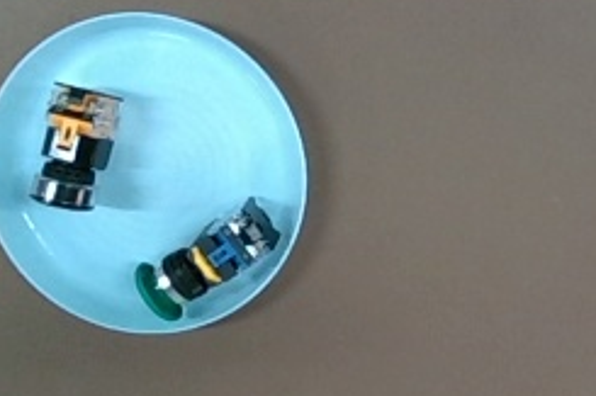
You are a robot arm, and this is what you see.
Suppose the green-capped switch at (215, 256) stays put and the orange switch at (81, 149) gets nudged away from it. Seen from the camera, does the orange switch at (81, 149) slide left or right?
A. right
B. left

B

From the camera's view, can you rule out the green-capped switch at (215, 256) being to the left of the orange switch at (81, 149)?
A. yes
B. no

A

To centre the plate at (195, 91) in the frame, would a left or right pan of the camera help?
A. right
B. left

B

